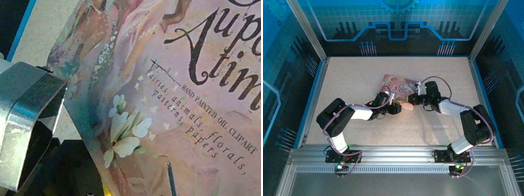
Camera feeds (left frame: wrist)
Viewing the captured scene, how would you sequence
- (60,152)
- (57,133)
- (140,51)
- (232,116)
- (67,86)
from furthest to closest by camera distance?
(57,133)
(67,86)
(60,152)
(140,51)
(232,116)

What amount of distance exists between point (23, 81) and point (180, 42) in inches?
2.63

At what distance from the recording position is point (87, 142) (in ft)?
0.561

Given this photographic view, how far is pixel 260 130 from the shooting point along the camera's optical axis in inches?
3.68

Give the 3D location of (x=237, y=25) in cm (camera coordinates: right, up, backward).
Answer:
(4.0, 2.7, -11.6)

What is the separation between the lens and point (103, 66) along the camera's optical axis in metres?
0.184

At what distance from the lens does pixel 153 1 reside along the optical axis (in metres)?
0.165

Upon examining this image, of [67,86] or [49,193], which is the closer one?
[49,193]

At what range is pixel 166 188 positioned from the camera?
0.381ft

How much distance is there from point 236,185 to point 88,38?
5.78 inches

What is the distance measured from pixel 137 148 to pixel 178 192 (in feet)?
0.104

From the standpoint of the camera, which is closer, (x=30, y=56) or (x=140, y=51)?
(x=140, y=51)

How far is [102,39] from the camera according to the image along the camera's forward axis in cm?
19.6

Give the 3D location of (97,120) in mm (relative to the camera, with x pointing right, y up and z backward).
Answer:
(-17, -12, -170)

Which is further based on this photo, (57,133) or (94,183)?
(57,133)

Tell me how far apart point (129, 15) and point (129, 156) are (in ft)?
0.267

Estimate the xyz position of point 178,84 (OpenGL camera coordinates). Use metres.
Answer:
(0.020, 0.005, -0.131)

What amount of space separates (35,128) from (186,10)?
0.275ft

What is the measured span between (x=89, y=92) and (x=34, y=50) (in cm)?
40.2

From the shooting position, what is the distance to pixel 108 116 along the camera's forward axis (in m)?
0.162

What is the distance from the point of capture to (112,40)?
186 millimetres

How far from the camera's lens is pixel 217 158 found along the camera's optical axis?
4.05 inches

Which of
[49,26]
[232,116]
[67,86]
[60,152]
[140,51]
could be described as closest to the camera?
[232,116]
